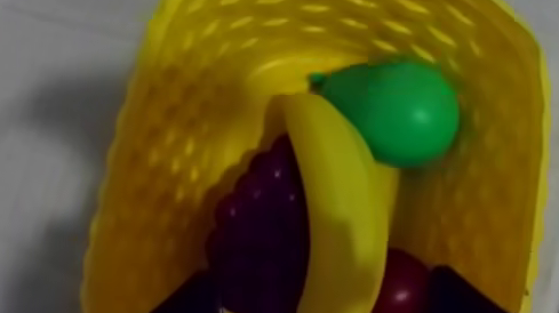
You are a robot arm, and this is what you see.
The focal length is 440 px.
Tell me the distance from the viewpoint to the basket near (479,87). 23.7cm.
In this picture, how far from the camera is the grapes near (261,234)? 23.1cm.
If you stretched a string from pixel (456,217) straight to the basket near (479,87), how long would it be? 7.8cm.
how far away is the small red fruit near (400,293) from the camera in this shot 23.5cm.
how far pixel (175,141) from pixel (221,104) 5.7cm.
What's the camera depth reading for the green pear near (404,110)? 23.8cm.
